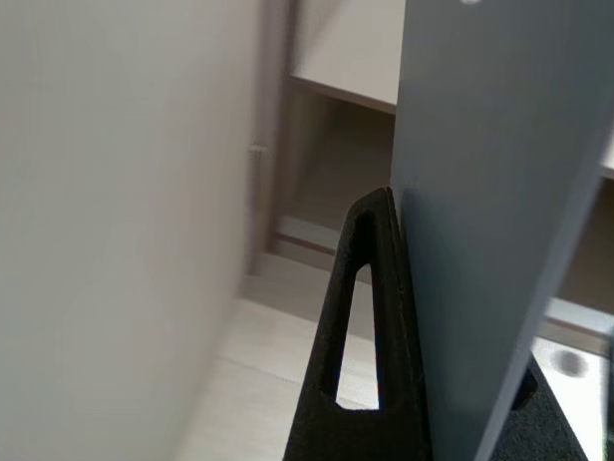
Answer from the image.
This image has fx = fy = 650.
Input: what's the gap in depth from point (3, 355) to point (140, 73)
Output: Something like 8.5 cm.
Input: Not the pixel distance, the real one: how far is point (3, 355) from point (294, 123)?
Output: About 65.2 cm, straight-line.
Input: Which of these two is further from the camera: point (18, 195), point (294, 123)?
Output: Point (294, 123), by depth.
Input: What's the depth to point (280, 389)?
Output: I'd estimate 105.0 cm.
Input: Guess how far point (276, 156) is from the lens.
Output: I'd say 104.0 cm.
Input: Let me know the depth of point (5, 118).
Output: Estimated at 39.4 cm.
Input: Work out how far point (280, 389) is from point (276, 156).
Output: The distance is about 37.4 cm.
